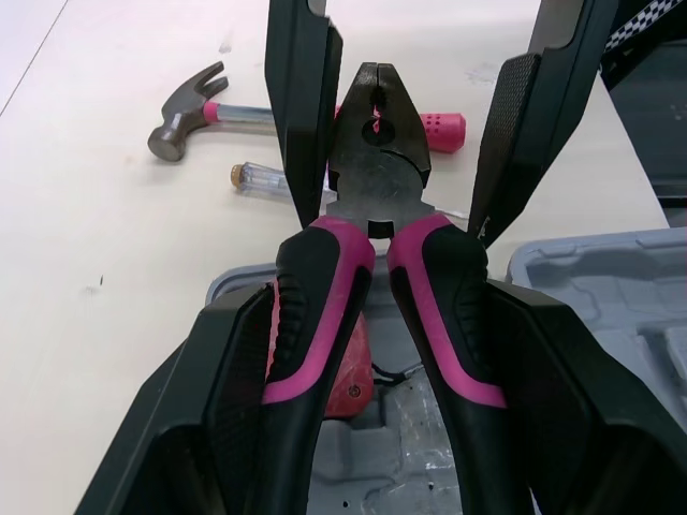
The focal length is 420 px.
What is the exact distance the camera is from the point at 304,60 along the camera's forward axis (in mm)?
99

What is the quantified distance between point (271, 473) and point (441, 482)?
0.111 m

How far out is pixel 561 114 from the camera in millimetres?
94

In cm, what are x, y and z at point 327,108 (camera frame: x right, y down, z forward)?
(-0.4, -3.7, 10.6)

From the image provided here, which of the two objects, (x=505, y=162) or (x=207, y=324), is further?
(x=505, y=162)

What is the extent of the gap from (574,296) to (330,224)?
137mm

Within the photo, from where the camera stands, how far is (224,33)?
1.085 feet

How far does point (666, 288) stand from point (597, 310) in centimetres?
3.0

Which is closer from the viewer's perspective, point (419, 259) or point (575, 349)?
point (575, 349)

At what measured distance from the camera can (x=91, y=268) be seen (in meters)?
0.233

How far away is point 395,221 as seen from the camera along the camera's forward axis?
0.373ft

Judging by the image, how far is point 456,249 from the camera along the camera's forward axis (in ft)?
0.285

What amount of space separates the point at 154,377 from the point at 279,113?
0.232ft

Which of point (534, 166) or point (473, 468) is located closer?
point (473, 468)

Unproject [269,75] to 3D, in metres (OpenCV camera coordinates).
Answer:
(-0.018, -0.046, 0.106)

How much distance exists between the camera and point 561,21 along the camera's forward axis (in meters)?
0.092

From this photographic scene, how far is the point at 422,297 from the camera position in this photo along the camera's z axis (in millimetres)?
82

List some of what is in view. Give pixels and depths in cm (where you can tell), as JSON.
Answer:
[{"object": "clear-handled screwdriver", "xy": [263, 176]}, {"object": "black-and-pink pliers", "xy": [377, 161], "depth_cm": 11.6}, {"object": "pink-gripped hammer", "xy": [183, 118], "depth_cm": 26.8}]
